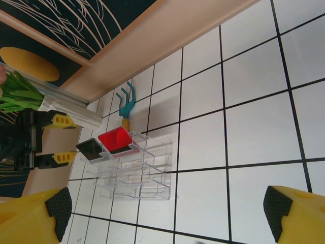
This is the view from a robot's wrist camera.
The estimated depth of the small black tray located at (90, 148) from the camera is 43 cm.
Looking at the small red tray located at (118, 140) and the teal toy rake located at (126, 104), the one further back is the teal toy rake.
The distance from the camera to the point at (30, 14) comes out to 48 cm.
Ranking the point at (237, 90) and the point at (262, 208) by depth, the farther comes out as the point at (237, 90).
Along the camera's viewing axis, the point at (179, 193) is 35 cm out.
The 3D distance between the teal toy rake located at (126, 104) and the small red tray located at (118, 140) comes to 23 cm.
